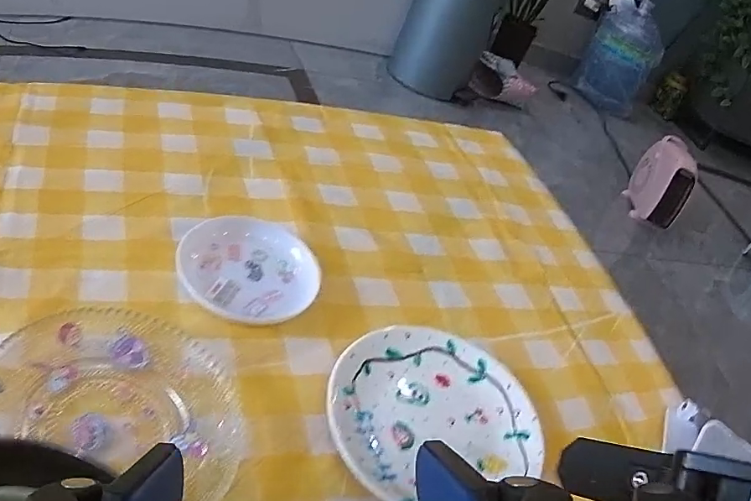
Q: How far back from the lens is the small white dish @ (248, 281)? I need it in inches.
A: 16.4 in, roughly.
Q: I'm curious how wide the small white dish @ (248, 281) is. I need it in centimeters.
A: Just about 9.7 cm.
